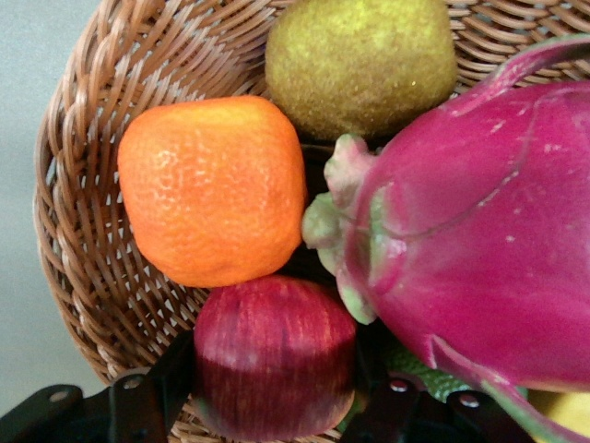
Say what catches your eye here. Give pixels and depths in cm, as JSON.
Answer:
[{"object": "apple", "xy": [274, 355], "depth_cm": 12.1}, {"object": "orange fruit", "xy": [213, 188], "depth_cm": 11.1}, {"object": "brownish-green fruit", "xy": [361, 59], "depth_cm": 11.2}, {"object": "dragon fruit", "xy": [479, 240], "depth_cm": 8.8}]

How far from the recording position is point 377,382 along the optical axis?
11.8 centimetres

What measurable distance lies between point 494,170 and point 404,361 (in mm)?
85

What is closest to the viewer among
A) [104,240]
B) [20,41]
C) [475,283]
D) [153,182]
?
[475,283]

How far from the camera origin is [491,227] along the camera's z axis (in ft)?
0.284

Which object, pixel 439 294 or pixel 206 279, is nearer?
pixel 439 294

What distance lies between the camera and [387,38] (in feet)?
0.358

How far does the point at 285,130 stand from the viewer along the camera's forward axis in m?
0.122

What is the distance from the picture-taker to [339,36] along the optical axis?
0.111 meters

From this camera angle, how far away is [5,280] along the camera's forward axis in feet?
0.705

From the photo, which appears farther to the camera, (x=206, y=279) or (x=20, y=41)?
(x=20, y=41)

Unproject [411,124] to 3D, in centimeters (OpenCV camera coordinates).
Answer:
(3.8, -3.3, 11.8)

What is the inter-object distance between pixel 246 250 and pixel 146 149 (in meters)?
0.045

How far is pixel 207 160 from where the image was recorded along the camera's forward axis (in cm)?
11.0

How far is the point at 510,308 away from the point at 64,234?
149 millimetres

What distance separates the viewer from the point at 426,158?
0.328 ft

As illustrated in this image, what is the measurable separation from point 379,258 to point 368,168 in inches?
1.34

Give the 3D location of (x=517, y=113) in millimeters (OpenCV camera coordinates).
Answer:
(58, -30, 94)
